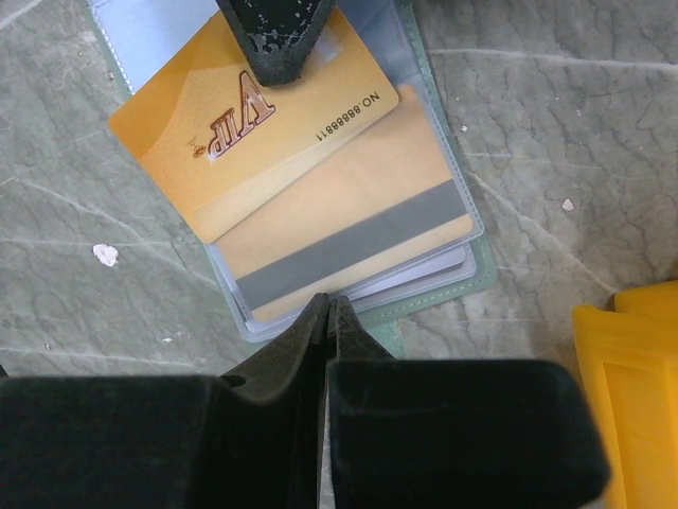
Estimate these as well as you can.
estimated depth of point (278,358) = 0.088 metres
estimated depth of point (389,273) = 0.148 metres
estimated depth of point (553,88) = 0.143 metres
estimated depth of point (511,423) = 0.031 metres
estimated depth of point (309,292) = 0.151 metres
